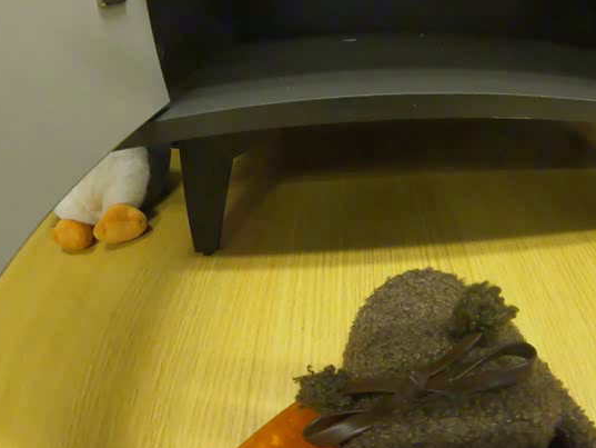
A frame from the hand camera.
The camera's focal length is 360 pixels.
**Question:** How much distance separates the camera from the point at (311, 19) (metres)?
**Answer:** Maybe 0.334 m.

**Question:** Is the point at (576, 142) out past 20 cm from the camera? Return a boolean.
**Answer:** true

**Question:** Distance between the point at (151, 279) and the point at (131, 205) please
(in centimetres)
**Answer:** 8.8 cm or so.

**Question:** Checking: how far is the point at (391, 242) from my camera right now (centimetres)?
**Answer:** It's about 24.0 cm away.

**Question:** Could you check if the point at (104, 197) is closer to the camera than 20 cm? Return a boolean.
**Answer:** false

